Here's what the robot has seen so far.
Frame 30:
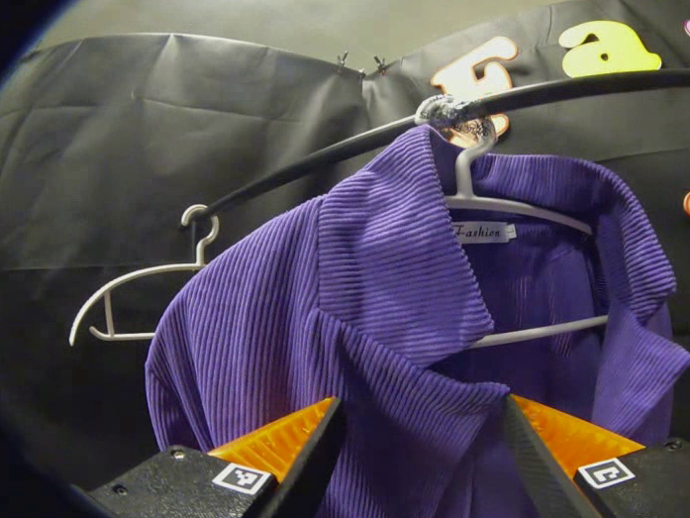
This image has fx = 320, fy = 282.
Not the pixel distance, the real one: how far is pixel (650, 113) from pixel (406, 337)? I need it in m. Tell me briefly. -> Pixel (650, 113) and pixel (406, 337) sit about 0.612 m from each other.
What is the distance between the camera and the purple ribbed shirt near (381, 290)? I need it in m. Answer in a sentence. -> The image puts the purple ribbed shirt near (381, 290) at a depth of 0.147 m.
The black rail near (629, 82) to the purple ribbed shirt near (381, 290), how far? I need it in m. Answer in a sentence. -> The black rail near (629, 82) and the purple ribbed shirt near (381, 290) are 0.214 m apart.
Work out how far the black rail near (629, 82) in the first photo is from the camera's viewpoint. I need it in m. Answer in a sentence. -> The black rail near (629, 82) in the first photo appears at a camera distance of 0.106 m.
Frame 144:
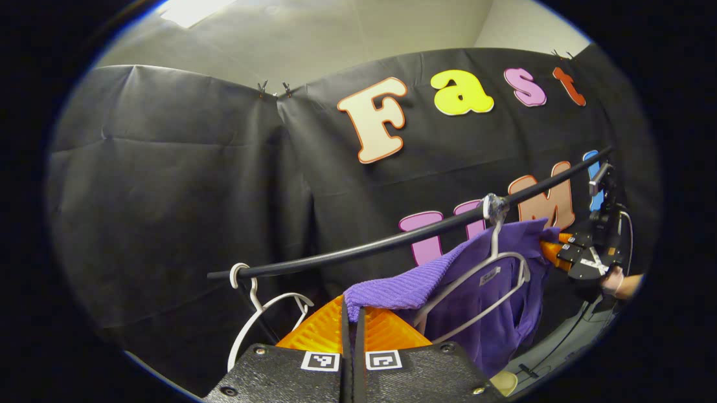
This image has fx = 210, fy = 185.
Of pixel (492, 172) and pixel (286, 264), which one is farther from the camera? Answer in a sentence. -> In this photo, of pixel (286, 264) and pixel (492, 172), the more distant one is pixel (492, 172).
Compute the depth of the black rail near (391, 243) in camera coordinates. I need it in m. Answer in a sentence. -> From where the picture was taken, the black rail near (391, 243) is about 0.224 m away.
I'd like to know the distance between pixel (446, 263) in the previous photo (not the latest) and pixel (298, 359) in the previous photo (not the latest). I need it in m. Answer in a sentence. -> distance from pixel (446, 263) in the previous photo (not the latest) to pixel (298, 359) in the previous photo (not the latest) is roughly 0.088 m
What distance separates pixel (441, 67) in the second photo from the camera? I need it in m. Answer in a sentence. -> Pixel (441, 67) in the second photo lies at roughly 0.571 m from the camera.
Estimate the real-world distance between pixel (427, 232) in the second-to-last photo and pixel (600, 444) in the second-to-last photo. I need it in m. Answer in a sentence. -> The 3D distance between pixel (427, 232) in the second-to-last photo and pixel (600, 444) in the second-to-last photo comes to 0.123 m.
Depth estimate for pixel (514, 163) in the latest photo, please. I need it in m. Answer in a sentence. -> Seen from the camera, pixel (514, 163) in the latest photo lies at a depth of 0.539 m.
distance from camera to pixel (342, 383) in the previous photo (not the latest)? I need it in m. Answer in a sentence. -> The z-distance from the camera to pixel (342, 383) in the previous photo (not the latest) is 0.142 m.
